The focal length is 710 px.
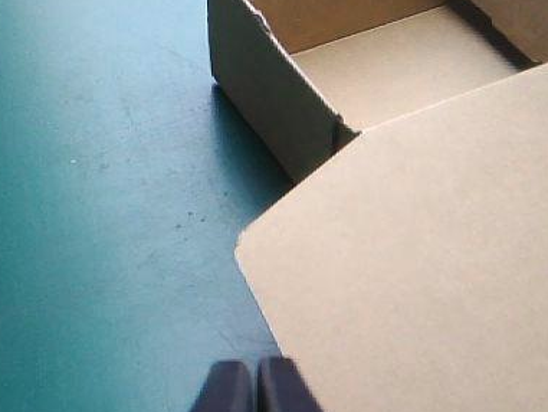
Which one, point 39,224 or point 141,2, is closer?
point 39,224

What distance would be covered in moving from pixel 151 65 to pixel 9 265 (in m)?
0.220

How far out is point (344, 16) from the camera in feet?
1.927

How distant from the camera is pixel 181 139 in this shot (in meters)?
0.533

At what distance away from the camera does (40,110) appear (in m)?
0.553

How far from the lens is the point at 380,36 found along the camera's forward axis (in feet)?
2.017

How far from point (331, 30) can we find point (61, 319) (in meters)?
0.322

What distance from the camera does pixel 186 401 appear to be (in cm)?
39.1

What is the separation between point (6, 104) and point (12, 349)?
22.6cm

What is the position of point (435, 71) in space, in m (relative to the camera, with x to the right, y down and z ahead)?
(0.130, -0.109, 0.585)

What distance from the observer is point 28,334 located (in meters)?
0.417

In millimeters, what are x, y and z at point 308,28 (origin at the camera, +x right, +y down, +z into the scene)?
(27, -142, 576)

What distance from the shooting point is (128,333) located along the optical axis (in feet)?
1.377

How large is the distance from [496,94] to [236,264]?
186 mm

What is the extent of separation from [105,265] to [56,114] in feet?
0.518

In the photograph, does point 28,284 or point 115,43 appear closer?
point 28,284

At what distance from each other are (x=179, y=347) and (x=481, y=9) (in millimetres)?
417

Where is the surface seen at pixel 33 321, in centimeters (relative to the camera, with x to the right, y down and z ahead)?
(-14.5, 7.0, 42.4)

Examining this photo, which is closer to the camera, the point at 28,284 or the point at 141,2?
the point at 28,284

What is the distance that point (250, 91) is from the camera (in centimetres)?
51.2

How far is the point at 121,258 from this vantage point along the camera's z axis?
1.498 ft
